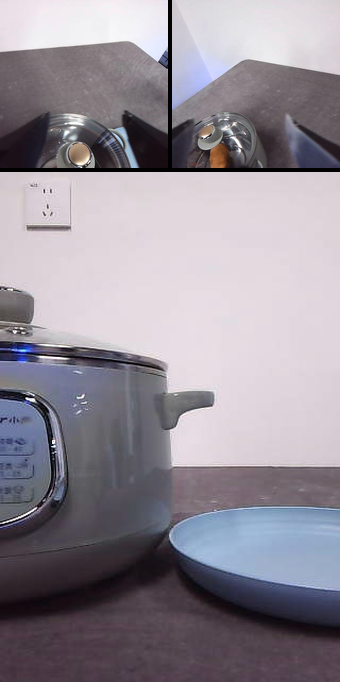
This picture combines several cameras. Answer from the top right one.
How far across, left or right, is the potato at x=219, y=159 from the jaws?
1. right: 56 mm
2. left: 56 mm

2. left: 56 mm

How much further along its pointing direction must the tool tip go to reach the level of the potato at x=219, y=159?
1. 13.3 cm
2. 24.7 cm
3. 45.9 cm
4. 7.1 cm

2. 24.7 cm

